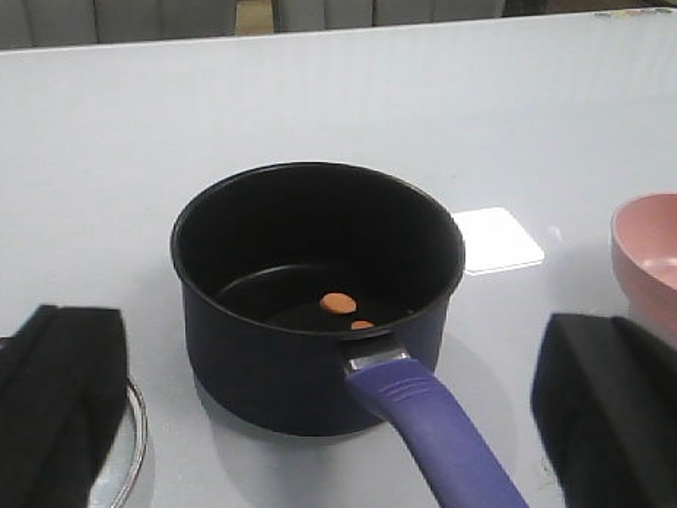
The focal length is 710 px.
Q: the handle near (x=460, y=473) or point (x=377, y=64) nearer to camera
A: handle near (x=460, y=473)
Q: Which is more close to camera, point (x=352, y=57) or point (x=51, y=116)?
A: point (x=51, y=116)
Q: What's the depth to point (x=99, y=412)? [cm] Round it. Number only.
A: 10
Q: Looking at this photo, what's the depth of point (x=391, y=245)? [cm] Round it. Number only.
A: 48
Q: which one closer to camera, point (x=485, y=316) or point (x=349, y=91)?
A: point (x=485, y=316)
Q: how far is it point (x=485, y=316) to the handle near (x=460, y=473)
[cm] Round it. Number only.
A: 23
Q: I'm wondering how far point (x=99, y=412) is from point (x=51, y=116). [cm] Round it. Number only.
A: 67
